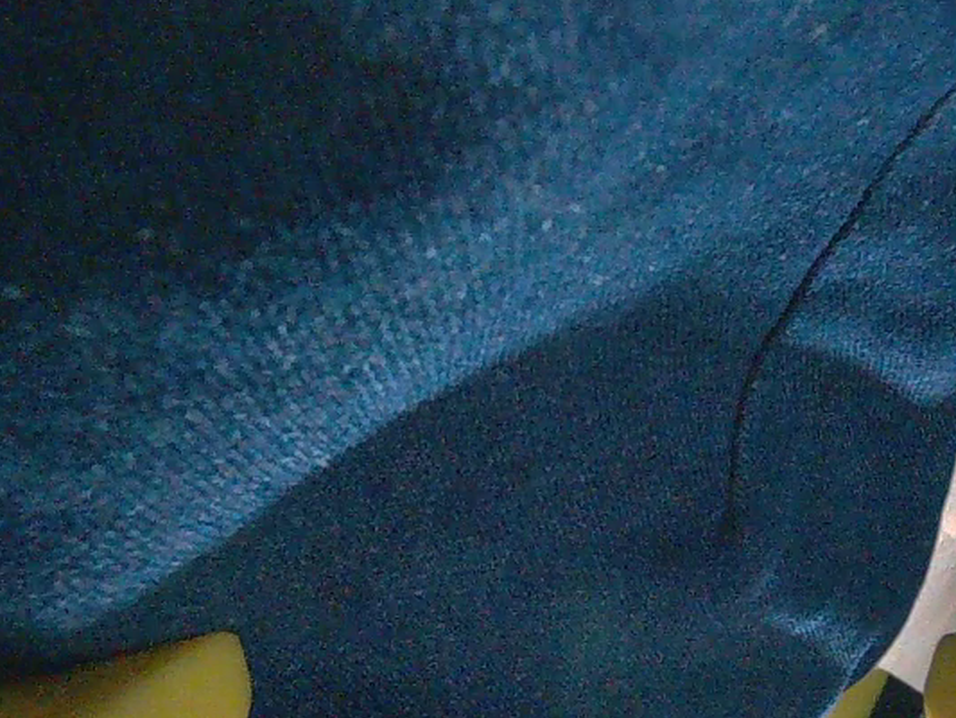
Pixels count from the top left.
<question>How far does the denim at (517, 368) sit to either side of the jaws, in mm? Format: JSON Count right as positive.</question>
<answer>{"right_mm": -11}</answer>
<question>Determine, in the wrist camera frame, whether the TCP must shift up or down to point straight at the denim at (517, 368). Format: JSON</question>
<answer>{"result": "up"}</answer>
<question>How far must I push the gripper forward so the fingertips line up with the denim at (517, 368), in mm? Format: JSON</question>
<answer>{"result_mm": 41}</answer>
